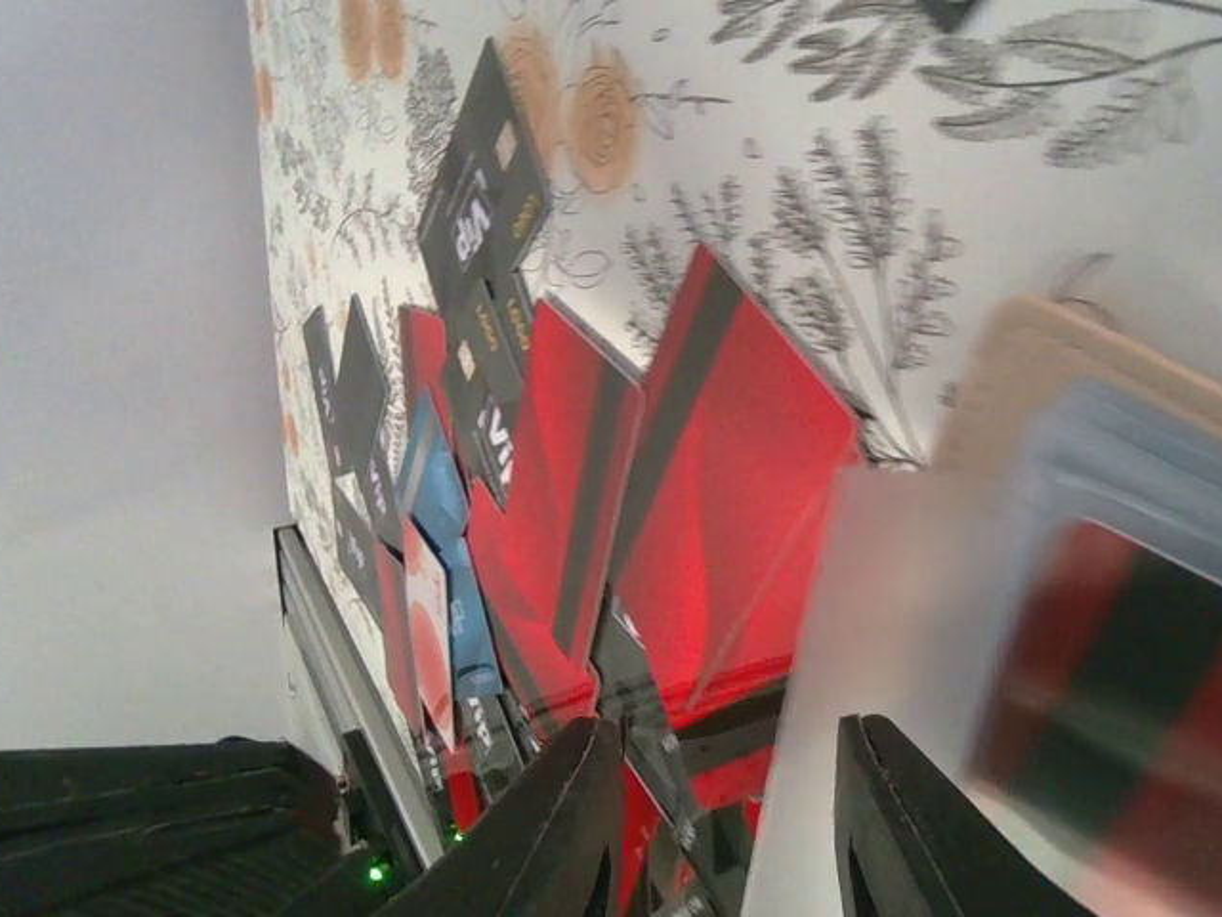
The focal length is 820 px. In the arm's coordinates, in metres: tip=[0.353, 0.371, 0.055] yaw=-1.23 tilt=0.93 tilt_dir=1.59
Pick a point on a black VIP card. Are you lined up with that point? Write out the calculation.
Black VIP card: pixel (317, 342)
Where the gripper would land, going straight down: (907, 687)
Gap right in the picture ≈ -0.402 m
Gap up in the picture ≈ 0.039 m
Picture right, in the arm's axes = (cos(yaw), sin(yaw)) = (cos(-1.23), sin(-1.23)) = (0.334, -0.942)
Picture up, in the arm's axes = (-sin(yaw), cos(yaw)) = (0.942, 0.334)
Move = gap right × picture right + gap up × picture up = -0.402 × (0.334, -0.942) + 0.039 × (0.942, 0.334) = (-0.098, 0.392) m
Target = tip + move = (0.353, 0.371) + (-0.098, 0.392) = (0.255, 0.763) m
Distance to move = √((-0.098)² + 0.392²) = 0.404 m
Lined up (within 0.02 m)? 0.404 ≥ 0.02, so no
